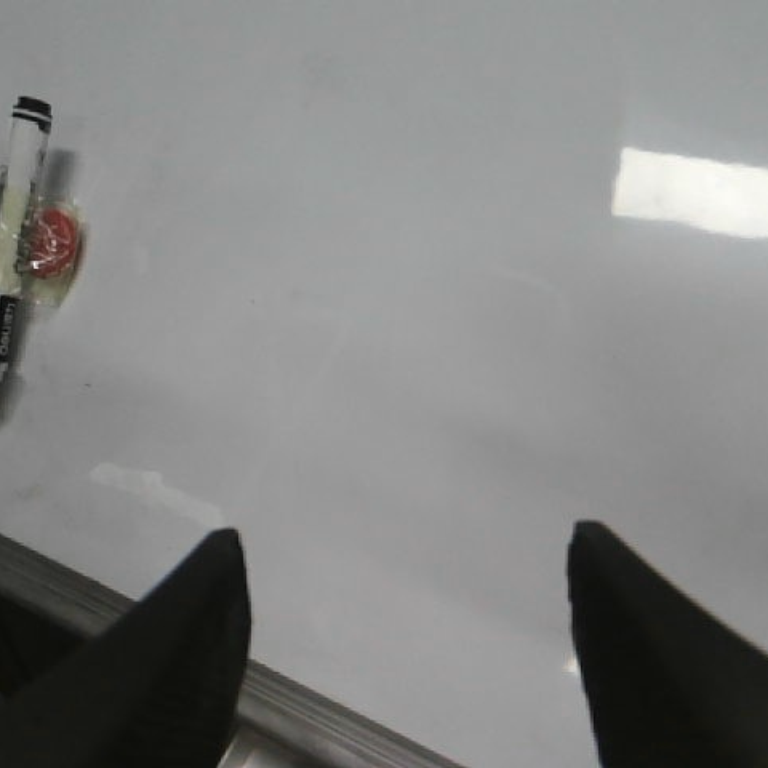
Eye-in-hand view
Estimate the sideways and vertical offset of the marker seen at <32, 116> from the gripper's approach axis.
left by 15.2 centimeters; up by 5.4 centimeters
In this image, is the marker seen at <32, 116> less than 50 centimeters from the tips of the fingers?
yes
